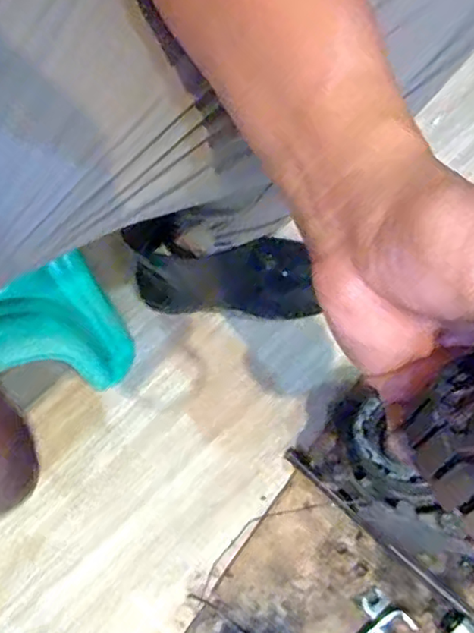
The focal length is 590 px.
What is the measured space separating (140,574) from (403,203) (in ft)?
1.71

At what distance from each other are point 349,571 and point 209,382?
246mm

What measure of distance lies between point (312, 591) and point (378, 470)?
7.68 inches

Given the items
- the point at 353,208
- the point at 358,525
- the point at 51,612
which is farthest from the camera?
the point at 358,525

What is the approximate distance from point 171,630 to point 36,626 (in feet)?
0.44

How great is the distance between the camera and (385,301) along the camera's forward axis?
22.9 cm

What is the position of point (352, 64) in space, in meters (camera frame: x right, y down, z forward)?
(0.043, -0.096, 0.236)

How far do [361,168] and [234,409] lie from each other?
1.581 ft

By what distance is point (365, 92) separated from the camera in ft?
0.76

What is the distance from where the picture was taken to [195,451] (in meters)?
0.66

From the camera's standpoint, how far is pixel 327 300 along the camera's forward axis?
0.24 metres

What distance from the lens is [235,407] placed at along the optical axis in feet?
2.23

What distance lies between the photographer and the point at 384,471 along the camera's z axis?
0.49 meters

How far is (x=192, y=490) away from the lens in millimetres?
642

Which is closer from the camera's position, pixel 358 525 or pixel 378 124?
pixel 378 124

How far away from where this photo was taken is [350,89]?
0.23 metres

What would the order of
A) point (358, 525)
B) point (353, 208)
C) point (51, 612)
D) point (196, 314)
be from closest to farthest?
point (353, 208) → point (51, 612) → point (358, 525) → point (196, 314)

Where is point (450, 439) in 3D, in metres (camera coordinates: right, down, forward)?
(0.067, 0.039, 0.197)

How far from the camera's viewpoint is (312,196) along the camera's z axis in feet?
0.80

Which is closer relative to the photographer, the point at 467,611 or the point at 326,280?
the point at 326,280

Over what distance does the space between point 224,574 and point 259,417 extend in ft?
0.56

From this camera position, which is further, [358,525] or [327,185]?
[358,525]

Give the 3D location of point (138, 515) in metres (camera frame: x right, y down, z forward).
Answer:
(-0.108, 0.215, 0.624)
